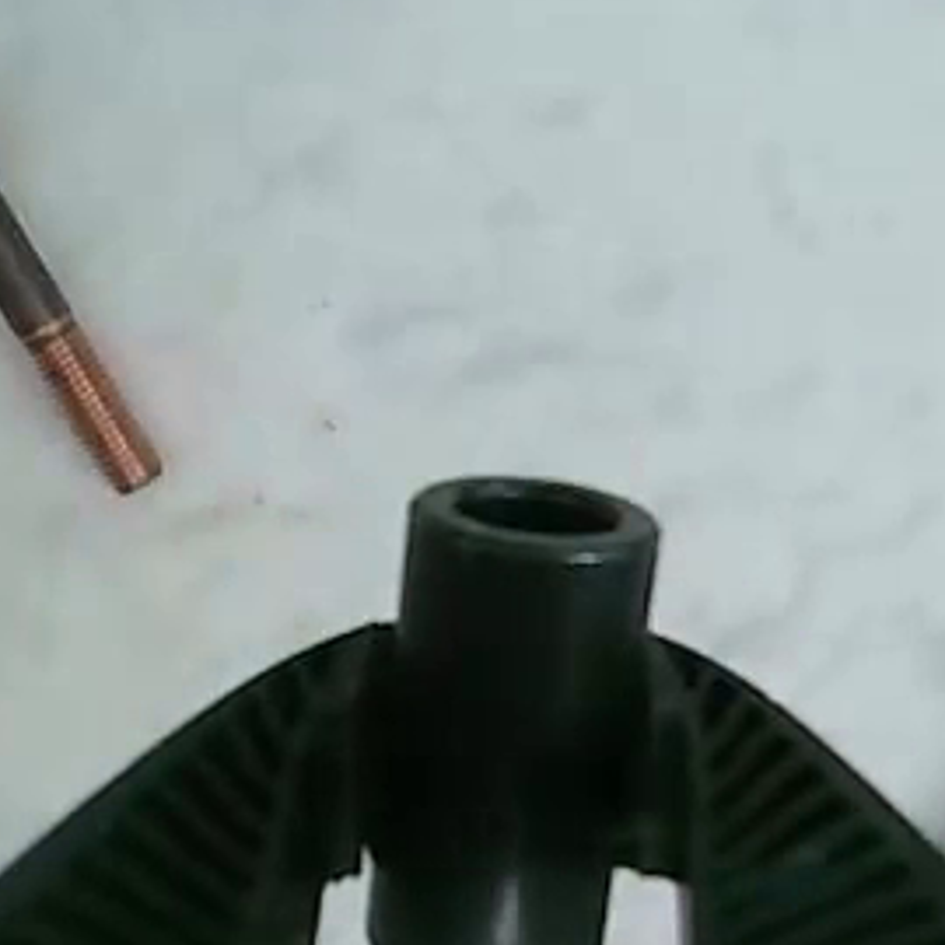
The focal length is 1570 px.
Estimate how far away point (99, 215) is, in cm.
24.9
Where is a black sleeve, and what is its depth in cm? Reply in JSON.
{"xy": [519, 715], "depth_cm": 11.8}
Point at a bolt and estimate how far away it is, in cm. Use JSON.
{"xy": [1, 267], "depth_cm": 23.4}
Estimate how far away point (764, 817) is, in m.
0.10
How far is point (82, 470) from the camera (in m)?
0.25
